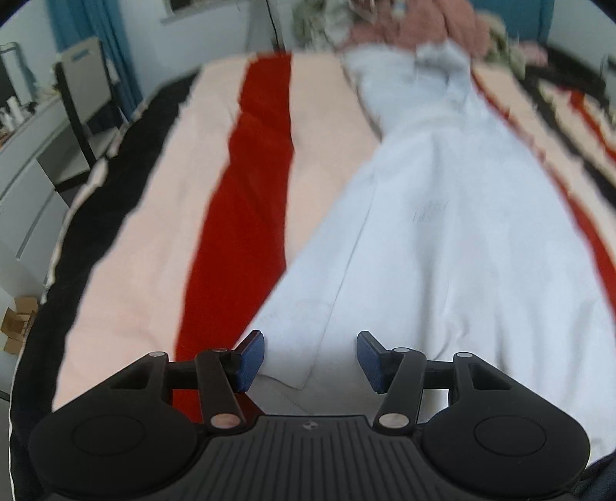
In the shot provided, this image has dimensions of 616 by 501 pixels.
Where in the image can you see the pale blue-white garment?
(442, 231)

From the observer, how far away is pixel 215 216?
0.812 feet

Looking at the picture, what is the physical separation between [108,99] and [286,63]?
1.091 metres

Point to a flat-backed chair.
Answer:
[82,92]

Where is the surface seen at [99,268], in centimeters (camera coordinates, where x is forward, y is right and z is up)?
(21.6, -19.7, -0.3)

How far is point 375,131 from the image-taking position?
1.005 feet

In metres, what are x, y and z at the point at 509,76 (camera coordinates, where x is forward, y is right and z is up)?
(0.408, 0.432, 0.410)

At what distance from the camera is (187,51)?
1.238 meters

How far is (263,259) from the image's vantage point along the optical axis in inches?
8.84

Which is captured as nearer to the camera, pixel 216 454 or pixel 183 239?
pixel 216 454

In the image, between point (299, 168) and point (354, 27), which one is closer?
point (299, 168)

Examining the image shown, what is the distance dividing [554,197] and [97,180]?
542 mm

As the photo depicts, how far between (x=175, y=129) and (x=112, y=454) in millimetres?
396

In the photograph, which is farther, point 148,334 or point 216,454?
point 148,334

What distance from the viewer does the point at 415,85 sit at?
0.345 m

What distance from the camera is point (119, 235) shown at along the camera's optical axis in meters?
0.236

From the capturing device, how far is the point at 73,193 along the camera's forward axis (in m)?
1.089

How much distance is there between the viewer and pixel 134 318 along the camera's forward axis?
19.7 cm

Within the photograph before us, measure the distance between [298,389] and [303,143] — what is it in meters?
0.261
